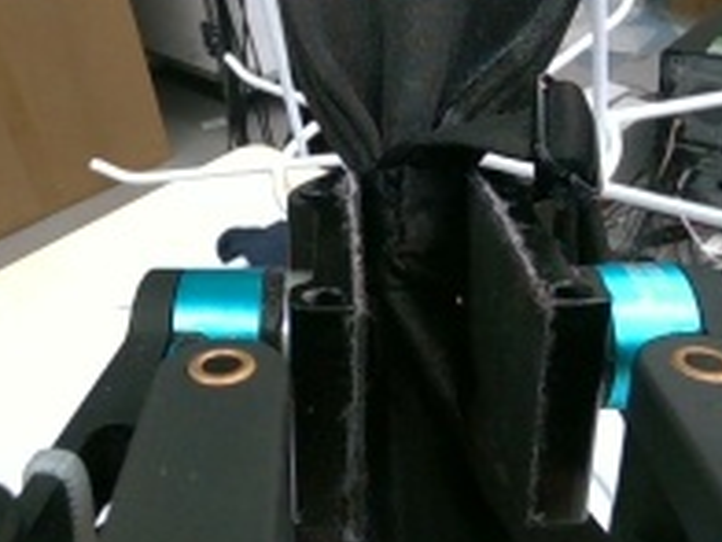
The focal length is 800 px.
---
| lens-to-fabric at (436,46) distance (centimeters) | 11.7 |
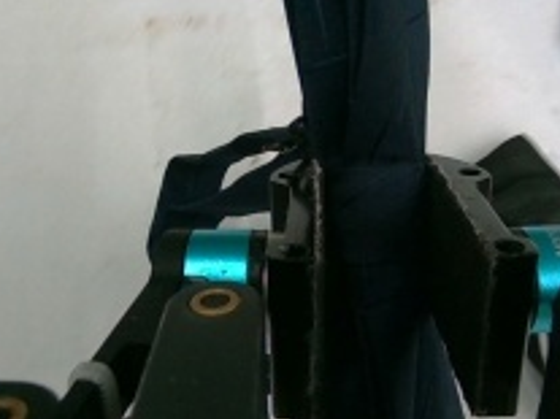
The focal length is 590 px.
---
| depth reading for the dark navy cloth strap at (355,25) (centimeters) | 9.0 |
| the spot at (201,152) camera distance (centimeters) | 20.8 |
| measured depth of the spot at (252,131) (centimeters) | 21.2 |
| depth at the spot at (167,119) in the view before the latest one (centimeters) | 240.9 |
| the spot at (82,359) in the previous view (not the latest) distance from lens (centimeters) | 50.2 |
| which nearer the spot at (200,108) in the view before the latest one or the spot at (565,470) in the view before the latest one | spot at (565,470) in the view before the latest one |
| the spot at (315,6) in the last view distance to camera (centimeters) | 9.1 |
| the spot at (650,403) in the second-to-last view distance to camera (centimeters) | 7.0 |
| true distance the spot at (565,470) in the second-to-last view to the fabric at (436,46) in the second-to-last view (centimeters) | 6.3 |
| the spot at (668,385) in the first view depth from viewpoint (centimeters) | 6.9 |
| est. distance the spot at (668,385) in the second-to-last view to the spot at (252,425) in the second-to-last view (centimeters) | 3.5 |
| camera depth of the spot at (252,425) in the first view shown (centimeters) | 6.3 |
